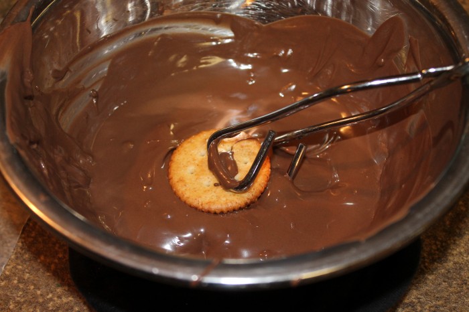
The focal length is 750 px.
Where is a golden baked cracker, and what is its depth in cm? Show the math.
Pixel: (206, 182)
Edge pixels: (168, 173), (269, 175)
Apparent size = √((269 - 168)² + (175 - 173)²) = 101 px
True size ≈ 4.6 cm
Distance = focal length · true size / apparent size = 750 · 4.6 / 101 = 34.2 cm
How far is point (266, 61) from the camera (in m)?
0.394
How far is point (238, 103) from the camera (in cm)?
37.9
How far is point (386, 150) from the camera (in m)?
0.357
